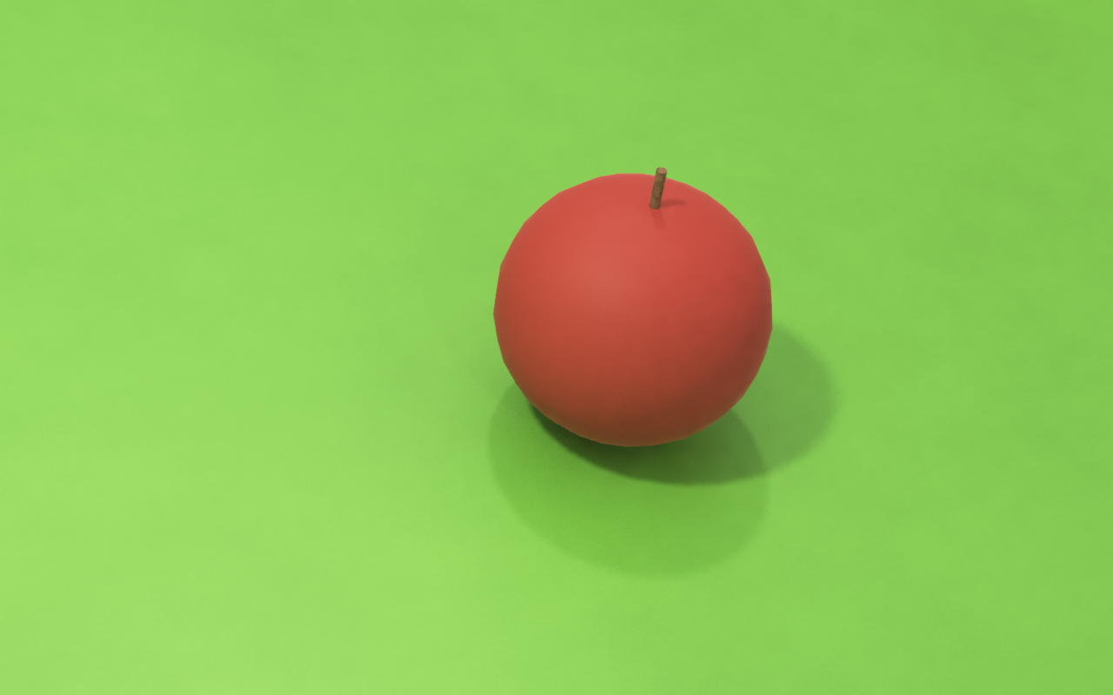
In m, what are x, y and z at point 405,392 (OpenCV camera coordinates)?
(-0.037, 0.011, 0.584)

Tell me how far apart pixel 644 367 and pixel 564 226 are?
1.50 inches

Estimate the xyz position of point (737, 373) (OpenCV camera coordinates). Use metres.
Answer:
(0.042, 0.006, 0.554)

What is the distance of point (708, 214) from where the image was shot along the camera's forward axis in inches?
21.91

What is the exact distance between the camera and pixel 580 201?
0.556 metres

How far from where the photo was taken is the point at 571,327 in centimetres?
54.3

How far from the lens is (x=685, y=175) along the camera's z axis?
67.4cm

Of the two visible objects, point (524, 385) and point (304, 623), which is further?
point (524, 385)

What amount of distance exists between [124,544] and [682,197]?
15.0cm

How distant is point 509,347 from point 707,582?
2.80 inches

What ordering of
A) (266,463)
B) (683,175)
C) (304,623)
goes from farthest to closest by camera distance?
(683,175) → (266,463) → (304,623)

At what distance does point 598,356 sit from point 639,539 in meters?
0.045

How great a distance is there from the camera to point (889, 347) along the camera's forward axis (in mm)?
625

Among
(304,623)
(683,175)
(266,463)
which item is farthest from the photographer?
(683,175)

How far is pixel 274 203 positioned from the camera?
0.636 metres

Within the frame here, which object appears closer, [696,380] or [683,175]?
[696,380]

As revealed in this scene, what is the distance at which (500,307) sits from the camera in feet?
1.843

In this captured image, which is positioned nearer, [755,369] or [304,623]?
[304,623]

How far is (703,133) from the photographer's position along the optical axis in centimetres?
69.2

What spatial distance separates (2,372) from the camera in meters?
0.569

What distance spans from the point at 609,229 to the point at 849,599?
0.101 meters

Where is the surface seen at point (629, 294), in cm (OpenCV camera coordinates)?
(1.6, -1.2, 53.9)
